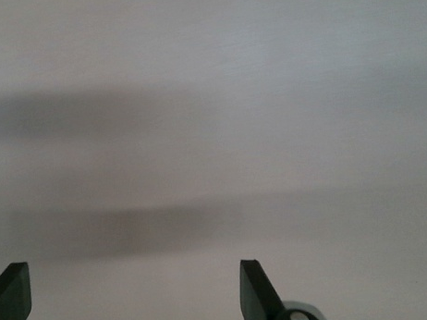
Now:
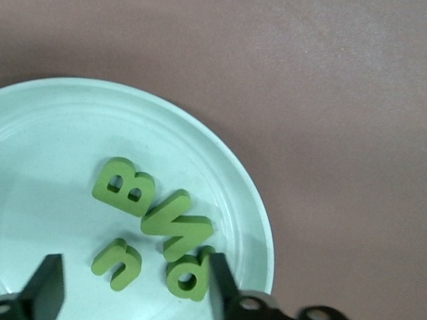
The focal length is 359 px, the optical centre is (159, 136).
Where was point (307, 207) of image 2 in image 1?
out of view
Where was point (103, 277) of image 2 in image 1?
out of view
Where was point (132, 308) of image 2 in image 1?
out of view
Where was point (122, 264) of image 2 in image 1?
out of view
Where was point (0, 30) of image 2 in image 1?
out of view
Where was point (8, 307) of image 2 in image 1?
on the gripper
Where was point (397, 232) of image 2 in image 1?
out of view
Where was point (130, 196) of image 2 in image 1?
out of view
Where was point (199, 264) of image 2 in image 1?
out of view
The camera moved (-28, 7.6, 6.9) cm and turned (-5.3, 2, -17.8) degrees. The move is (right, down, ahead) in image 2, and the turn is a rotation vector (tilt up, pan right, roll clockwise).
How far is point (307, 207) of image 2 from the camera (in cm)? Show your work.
Match in image 1: out of view, so can't triangulate
Estimated depth: about 20.6 cm
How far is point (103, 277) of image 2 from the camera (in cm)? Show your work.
Match in image 1: out of view, so can't triangulate
Estimated depth: about 21.1 cm
